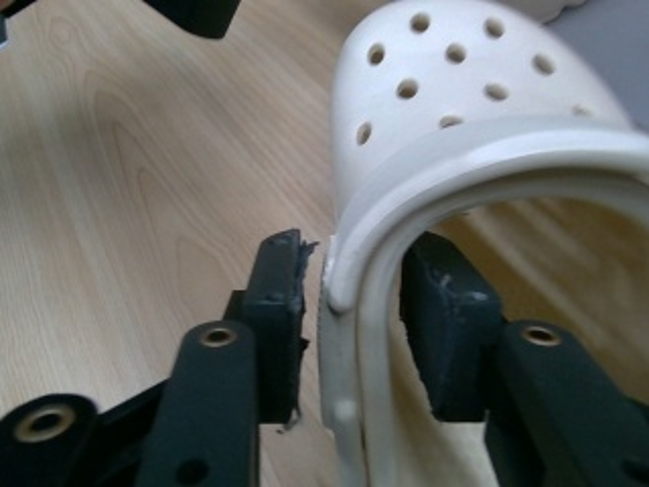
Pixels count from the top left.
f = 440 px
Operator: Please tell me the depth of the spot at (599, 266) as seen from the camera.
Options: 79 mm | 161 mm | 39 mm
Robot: 161 mm
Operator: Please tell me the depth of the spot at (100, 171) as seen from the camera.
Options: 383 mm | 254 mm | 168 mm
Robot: 254 mm
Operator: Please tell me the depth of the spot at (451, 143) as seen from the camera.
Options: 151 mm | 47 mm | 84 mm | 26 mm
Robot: 84 mm
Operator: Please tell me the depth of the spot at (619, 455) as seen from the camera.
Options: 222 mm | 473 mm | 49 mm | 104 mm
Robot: 49 mm
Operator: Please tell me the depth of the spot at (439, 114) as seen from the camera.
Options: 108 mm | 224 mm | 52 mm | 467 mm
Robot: 108 mm
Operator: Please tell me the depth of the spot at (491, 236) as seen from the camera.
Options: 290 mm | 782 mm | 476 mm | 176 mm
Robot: 176 mm
